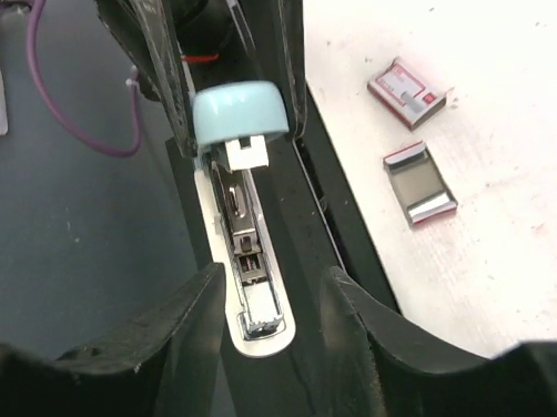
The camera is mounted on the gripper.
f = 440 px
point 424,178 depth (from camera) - 15 in.
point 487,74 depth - 16 in.
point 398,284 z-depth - 14 in.
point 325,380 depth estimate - 14 in.
